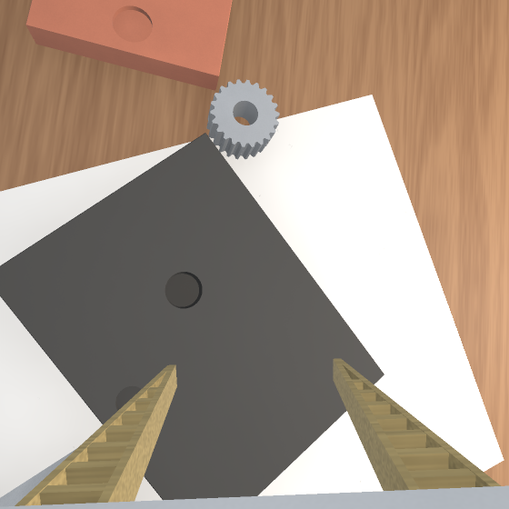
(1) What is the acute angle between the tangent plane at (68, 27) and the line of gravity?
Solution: 90°
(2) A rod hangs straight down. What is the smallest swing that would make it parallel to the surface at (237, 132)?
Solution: 90°
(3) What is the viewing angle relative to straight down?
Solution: 14°
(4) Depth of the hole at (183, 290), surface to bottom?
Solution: 2.5cm
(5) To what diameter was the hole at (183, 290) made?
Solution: 2.0cm
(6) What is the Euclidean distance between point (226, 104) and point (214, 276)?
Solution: 10.7cm
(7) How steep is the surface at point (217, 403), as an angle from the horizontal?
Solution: 0°
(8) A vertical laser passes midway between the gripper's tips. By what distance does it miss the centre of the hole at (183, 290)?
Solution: 4.1cm
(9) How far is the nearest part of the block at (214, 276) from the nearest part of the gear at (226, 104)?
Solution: 1.0cm
